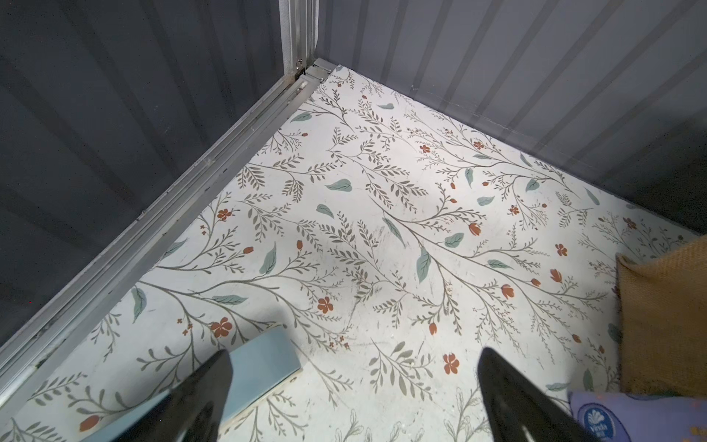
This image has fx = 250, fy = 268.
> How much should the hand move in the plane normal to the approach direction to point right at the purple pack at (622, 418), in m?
Shift 0.212 m right and 0.130 m down.
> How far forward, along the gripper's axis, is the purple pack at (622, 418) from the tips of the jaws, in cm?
Something like 4.5 cm.
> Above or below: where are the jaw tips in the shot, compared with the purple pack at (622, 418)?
In the shot, the jaw tips are above the purple pack at (622, 418).
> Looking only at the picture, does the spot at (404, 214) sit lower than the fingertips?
No.
